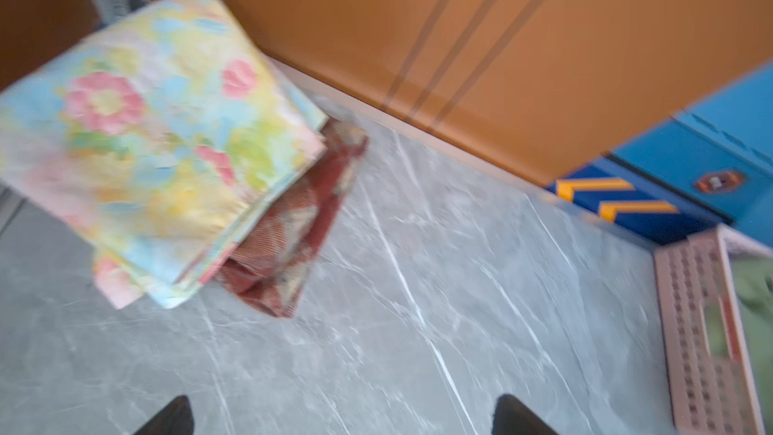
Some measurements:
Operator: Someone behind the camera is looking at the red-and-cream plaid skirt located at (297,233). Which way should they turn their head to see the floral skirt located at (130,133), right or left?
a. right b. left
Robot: b
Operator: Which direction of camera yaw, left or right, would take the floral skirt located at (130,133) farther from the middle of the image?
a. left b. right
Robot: b
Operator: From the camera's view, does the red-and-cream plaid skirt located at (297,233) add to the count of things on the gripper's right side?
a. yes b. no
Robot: b
